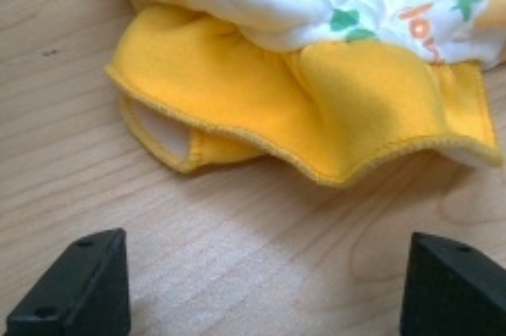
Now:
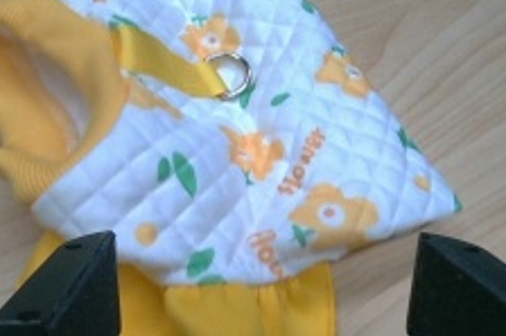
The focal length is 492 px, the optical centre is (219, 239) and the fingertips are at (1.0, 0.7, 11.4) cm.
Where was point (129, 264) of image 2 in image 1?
[251, 29]
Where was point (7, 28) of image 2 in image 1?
out of view
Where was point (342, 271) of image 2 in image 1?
[492, 84]
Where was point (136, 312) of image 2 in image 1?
[257, 97]
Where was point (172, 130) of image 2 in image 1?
out of view
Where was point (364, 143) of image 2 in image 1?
out of view
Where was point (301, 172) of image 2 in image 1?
out of view
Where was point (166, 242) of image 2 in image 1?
out of view
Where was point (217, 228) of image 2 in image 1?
out of view
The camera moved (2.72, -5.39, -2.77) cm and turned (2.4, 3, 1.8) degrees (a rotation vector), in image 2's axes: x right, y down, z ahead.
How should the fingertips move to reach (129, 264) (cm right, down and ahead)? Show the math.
Same point in image 1: (251, 29)
Lens distortion: small
Corrected for the turn = (251, 29) rotated by (-2.4, -3, -1.8) degrees = (219, 53)
Disparity in y = 53 - 264 = -211 px
Pixels from centre = 53 - 239 = -186 px
Depth = (focal length * move down - pixels from centre * move ahead) / disparity = (492 * (-5.39) - (-186) * (-2.77)) / (-211) = (-2651.88 - 515.22) / (-211) = -3167.1 / (-211) = 15.0 cm
Right of the camera = (x - centre x) * depth / focal length = (129 - 219) * 15.0 / 492 = -2.7 cm
Down from the camera = (y - centre y) * depth / focal length = (264 - 239) * 15.0 / 492 = 0.8 cm
Offset = (right, down, depth) - fingertips = (-2.7, 0.8, 15.0) - (1.0, 0.7, 11.4) = (-3.7, 0.1, 3.6) cm
Would the fingertips close on that exact spot? no
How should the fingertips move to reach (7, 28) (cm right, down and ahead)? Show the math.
Same point in image 1: out of view, so can't triangulate
Depth: about 18.7 cm
Right of the camera = (x - centre x) * depth / focal length = (7 - 219) * 18.7 / 492 = -8.1 cm
Down from the camera = (y - centre y) * depth / focal length = (28 - 239) * 18.7 / 492 = -8.0 cm
Offset = (right, down, depth) - fingertips = (-8.1, -8.0, 18.7) - (1.0, 0.7, 11.4) = (-9.1, -8.7, 7.3) cm
Would the fingertips close on that exact spot? no
